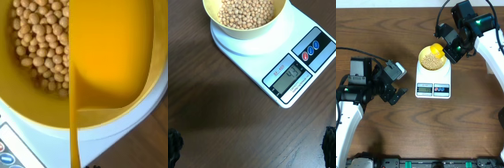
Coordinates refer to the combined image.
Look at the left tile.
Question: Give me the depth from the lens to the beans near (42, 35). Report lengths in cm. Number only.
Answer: 19.7

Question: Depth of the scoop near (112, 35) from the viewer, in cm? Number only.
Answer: 10.2

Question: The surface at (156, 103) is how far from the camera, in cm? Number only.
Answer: 22.6

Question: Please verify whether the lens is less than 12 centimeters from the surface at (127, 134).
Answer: no

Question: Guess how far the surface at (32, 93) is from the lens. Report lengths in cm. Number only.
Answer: 20.0

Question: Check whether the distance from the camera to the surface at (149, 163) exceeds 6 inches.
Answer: yes

